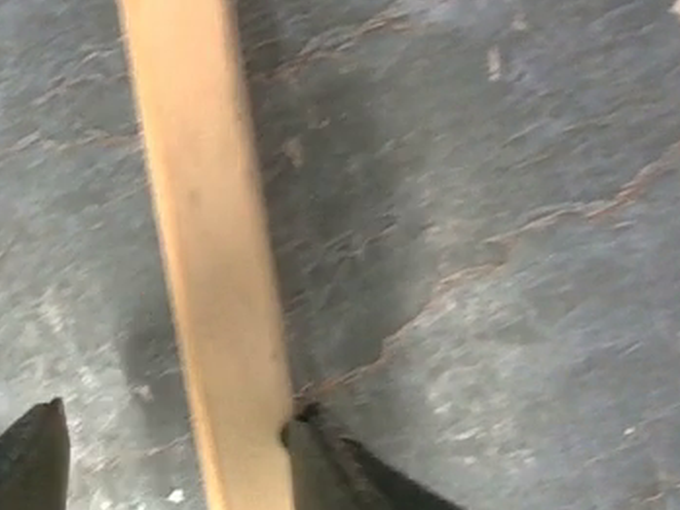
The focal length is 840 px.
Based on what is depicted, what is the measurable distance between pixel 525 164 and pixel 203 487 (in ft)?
0.299

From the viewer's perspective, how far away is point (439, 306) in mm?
171

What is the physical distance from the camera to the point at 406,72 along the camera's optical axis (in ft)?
0.542

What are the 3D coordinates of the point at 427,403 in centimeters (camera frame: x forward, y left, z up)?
(17.3, -1.7, -3.0)

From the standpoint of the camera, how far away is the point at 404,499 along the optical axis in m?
0.098

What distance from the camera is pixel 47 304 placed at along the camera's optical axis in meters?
0.168

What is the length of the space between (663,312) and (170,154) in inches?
3.86

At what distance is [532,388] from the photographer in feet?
0.569

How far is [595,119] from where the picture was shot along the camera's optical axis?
0.168 metres

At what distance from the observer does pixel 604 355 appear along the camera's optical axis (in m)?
0.173

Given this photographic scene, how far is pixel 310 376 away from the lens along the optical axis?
0.172 m

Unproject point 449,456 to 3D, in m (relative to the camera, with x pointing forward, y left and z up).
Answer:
(0.175, -0.021, -0.041)

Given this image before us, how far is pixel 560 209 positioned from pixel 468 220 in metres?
0.017

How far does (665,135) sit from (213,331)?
0.090m

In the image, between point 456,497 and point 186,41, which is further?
point 456,497

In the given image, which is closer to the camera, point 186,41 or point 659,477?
point 186,41

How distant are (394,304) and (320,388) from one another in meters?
0.023

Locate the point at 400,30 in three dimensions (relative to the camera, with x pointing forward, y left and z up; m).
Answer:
(0.164, -0.010, 0.041)

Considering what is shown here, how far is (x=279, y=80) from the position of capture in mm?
165

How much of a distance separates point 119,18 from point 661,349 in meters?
0.122
